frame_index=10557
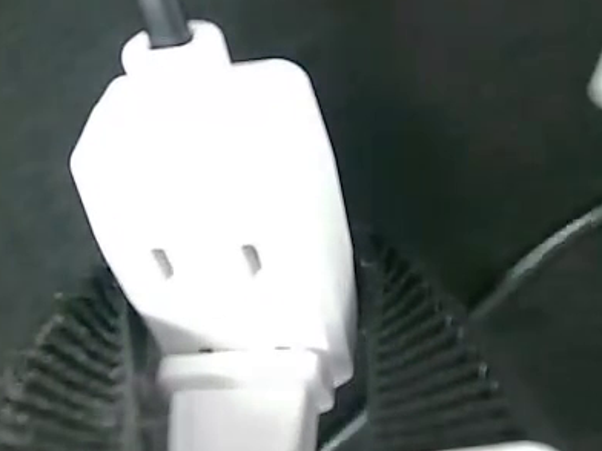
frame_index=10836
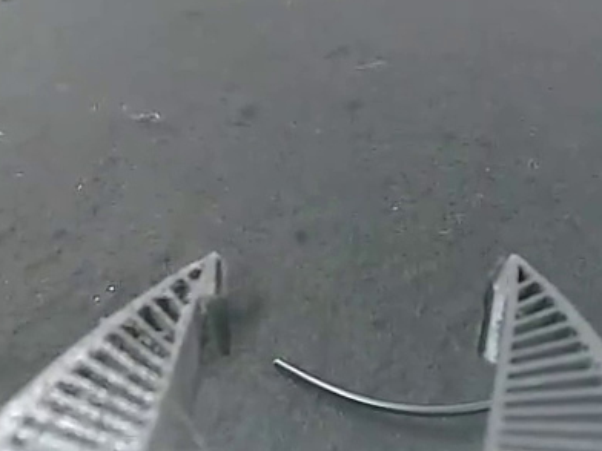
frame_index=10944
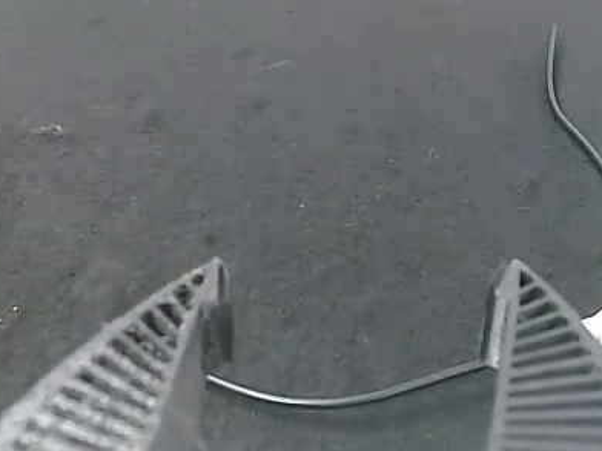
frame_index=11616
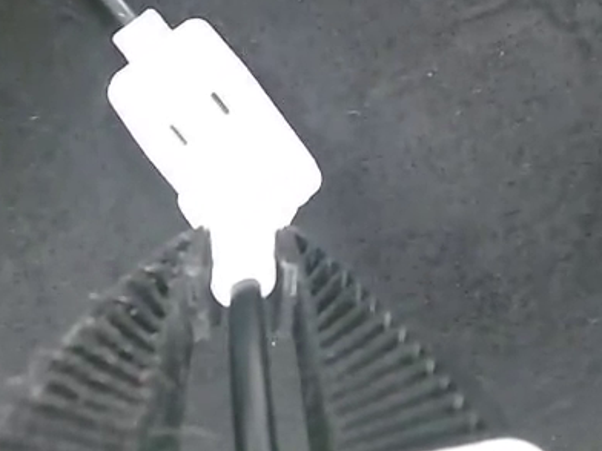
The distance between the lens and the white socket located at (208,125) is fourteen centimetres.
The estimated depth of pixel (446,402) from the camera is nine centimetres.
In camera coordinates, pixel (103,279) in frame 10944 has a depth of twenty-seven centimetres.
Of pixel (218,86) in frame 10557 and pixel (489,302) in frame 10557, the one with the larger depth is pixel (489,302) in frame 10557.
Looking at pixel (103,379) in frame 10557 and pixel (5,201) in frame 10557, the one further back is pixel (5,201) in frame 10557.
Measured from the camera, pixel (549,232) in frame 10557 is thirteen centimetres away.
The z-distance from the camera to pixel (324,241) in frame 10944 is twenty-seven centimetres.
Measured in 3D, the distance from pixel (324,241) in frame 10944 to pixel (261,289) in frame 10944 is three centimetres.
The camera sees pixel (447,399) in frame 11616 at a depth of nine centimetres.
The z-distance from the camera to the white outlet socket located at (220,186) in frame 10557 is nine centimetres.
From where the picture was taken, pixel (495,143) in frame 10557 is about twelve centimetres away.
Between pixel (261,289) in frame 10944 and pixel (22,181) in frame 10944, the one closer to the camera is pixel (261,289) in frame 10944.
